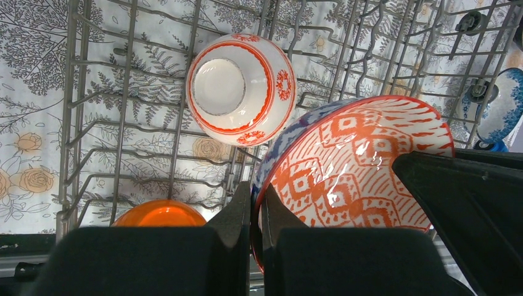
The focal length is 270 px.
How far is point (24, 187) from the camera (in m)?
0.263
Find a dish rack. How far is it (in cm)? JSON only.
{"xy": [411, 41], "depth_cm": 38.2}
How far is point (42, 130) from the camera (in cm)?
25.4
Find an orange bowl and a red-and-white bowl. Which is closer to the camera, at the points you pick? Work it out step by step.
Orange bowl: at (160, 213), depth ~ 24.7 cm
Red-and-white bowl: at (240, 82), depth ~ 21.2 cm
Compare the depths: 21.2 < 24.7
Closer to the camera: red-and-white bowl
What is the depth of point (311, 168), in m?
0.172
